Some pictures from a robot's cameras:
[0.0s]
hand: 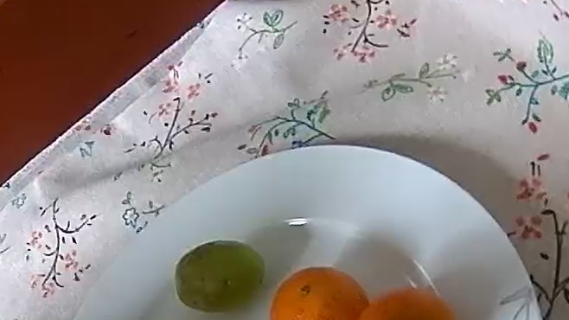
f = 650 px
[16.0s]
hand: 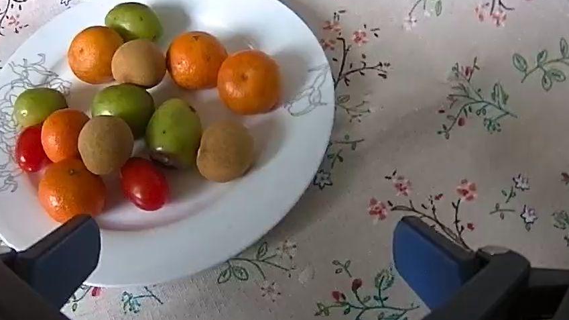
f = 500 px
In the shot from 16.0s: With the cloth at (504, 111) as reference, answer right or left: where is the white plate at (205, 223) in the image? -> Left.
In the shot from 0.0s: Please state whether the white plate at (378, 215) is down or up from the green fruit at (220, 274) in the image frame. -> Up.
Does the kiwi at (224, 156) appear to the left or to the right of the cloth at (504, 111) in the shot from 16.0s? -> Left.
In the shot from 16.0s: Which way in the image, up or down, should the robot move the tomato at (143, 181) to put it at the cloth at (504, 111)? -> Up.
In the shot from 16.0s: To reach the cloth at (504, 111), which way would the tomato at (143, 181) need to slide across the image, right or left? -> Right.
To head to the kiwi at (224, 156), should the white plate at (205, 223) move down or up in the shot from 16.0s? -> Up.
